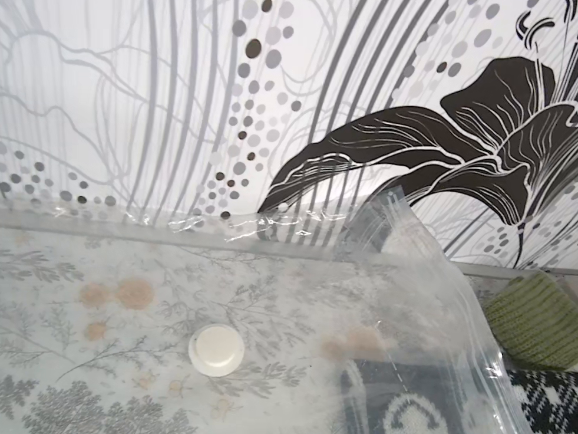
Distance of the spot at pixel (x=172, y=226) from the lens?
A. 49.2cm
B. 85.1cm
A.
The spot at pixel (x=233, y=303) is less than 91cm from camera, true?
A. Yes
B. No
A.
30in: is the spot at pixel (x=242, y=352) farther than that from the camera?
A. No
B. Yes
A.
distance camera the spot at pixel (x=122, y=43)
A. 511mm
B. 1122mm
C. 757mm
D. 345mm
D.
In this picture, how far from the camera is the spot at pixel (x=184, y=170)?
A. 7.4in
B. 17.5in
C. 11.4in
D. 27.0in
B.
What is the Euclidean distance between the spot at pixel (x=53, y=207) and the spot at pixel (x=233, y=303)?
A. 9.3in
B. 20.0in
A.
